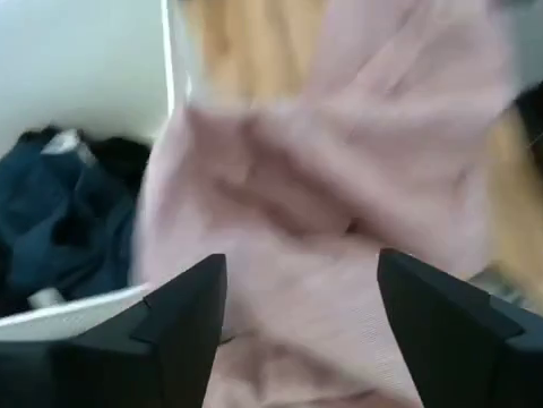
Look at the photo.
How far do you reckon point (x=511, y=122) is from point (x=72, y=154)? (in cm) 48.4 centimetres.
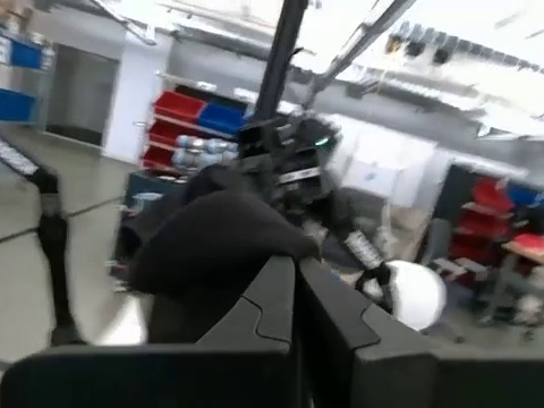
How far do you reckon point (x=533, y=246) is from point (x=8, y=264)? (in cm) 452.0 centimetres.
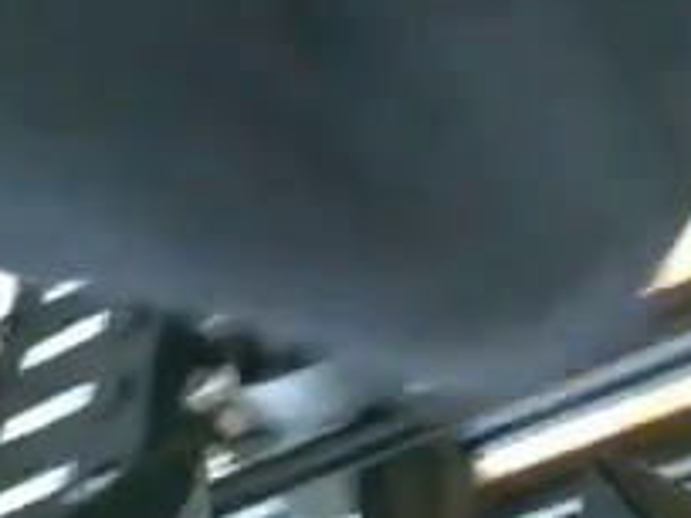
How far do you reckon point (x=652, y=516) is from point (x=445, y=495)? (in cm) 24.3 centimetres.
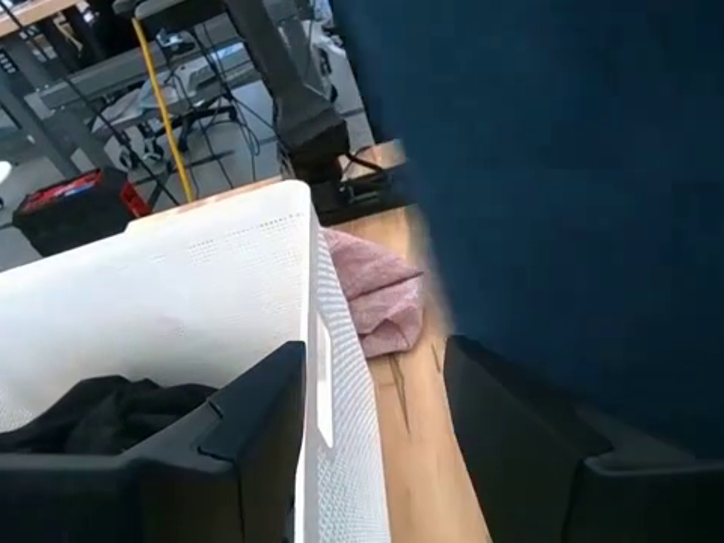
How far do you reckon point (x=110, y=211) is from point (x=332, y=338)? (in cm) 204.6 centimetres.
